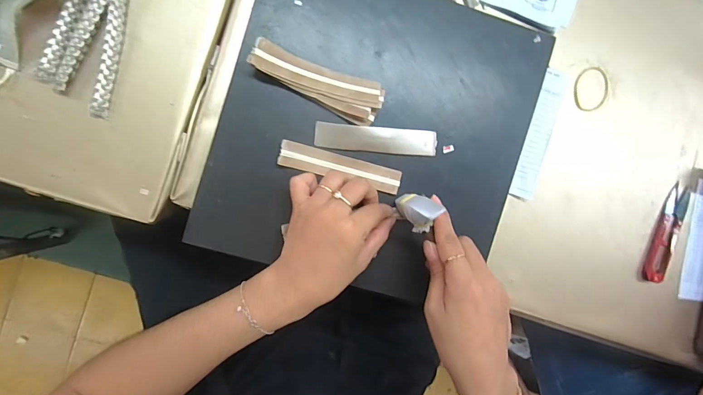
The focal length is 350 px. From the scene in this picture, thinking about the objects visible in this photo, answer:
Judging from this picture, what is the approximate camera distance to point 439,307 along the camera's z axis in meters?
0.292

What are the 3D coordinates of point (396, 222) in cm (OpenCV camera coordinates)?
(4.5, 2.5, 35.3)

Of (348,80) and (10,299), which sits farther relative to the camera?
(10,299)

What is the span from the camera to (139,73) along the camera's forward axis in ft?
1.117

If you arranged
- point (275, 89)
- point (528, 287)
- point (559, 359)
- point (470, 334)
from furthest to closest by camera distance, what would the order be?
point (559, 359)
point (528, 287)
point (275, 89)
point (470, 334)

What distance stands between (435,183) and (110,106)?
327 mm

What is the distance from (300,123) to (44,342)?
118.8 cm

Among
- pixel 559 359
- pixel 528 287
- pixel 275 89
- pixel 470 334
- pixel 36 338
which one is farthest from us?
pixel 36 338

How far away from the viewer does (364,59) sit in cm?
34.6

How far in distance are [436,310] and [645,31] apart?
15.47 inches

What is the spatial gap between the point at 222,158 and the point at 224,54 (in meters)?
0.111

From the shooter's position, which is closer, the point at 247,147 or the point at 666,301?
the point at 247,147

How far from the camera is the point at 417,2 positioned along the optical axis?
351 mm

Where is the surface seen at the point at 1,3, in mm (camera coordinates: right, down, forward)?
(-300, -167, 303)

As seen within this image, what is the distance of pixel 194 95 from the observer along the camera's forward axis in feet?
1.159

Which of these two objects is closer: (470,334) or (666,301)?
(470,334)

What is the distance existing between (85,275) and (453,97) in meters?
1.149

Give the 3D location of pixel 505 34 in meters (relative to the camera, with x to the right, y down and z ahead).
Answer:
(0.158, -0.167, 0.362)

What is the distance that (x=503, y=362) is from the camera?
11.35 inches

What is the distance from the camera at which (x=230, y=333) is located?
11.66 inches

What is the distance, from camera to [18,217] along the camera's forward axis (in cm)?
93.2

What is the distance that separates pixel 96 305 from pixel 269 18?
108.9 cm

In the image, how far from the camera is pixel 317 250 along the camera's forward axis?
286 millimetres
